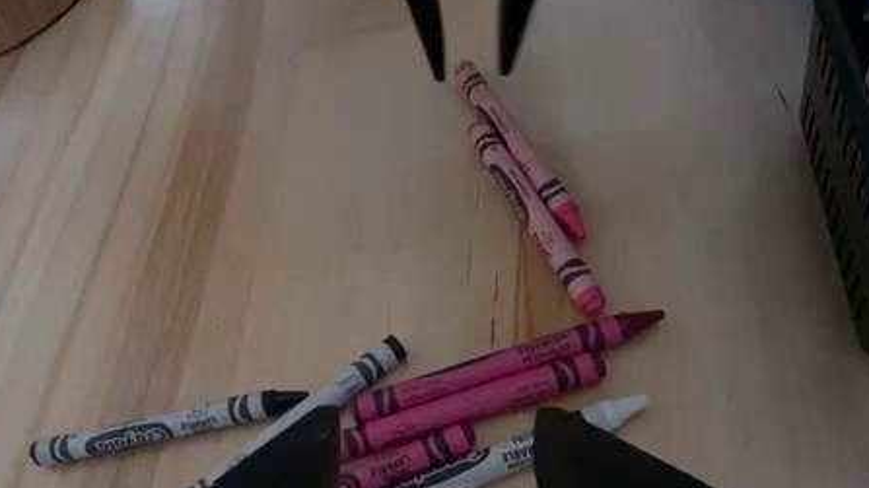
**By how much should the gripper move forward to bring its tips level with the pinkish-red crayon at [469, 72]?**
Estimated 16.1 cm.

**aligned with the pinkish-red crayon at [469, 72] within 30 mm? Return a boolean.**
false

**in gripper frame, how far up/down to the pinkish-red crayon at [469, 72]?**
The gripper should go 6.6 cm up.

